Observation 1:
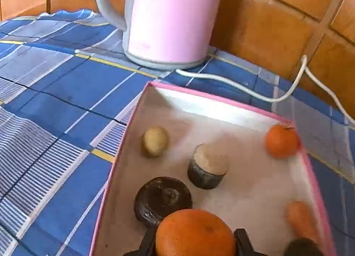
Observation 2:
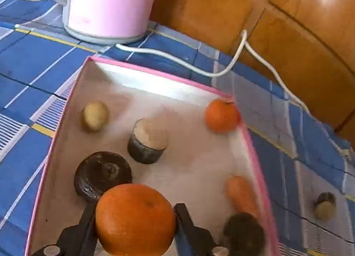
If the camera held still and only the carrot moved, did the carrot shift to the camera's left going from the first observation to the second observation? Yes
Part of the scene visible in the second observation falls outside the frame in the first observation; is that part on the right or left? Right
